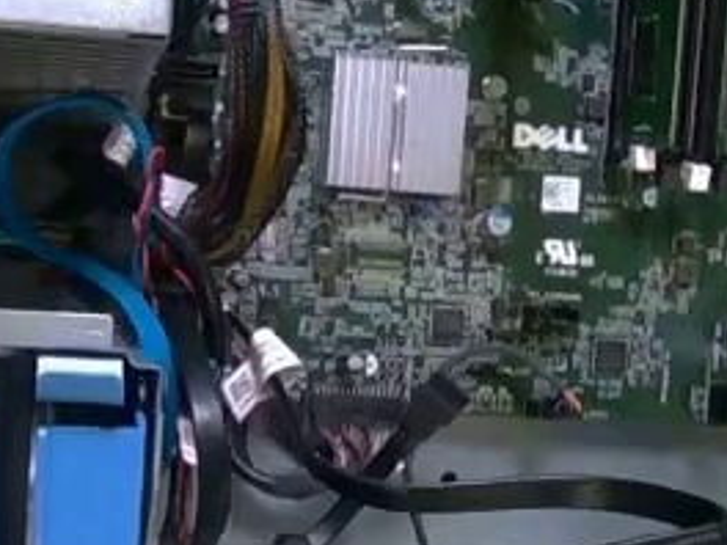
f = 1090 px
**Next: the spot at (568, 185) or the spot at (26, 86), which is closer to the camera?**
The spot at (26, 86)

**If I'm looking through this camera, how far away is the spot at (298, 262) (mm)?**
349 mm

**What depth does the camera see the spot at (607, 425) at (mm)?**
393 mm

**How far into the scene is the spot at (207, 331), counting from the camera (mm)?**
263 mm

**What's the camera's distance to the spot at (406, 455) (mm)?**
343 mm

